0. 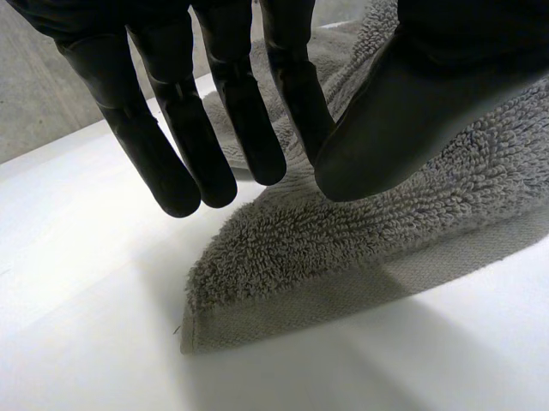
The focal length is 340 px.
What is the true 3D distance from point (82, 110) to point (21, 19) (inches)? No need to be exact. 6 in
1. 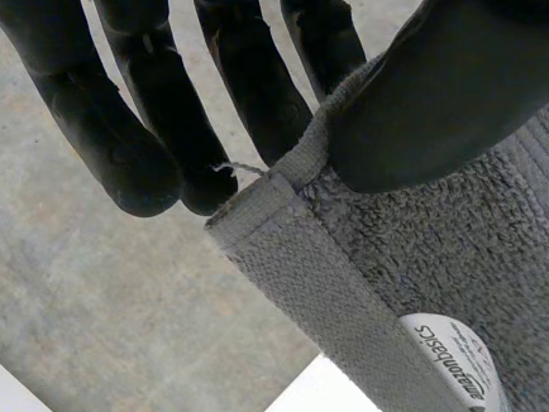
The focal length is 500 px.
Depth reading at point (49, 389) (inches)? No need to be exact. 26 in
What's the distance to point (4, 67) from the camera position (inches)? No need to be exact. 25 in
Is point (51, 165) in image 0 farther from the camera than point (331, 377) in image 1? no
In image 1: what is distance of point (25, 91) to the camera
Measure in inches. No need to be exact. 26 in
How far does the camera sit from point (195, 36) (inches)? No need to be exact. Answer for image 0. 28 in
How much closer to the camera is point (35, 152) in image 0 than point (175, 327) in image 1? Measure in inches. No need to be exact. 5 in
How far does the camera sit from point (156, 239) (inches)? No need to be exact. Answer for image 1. 27 in
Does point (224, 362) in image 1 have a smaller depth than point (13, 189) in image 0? no
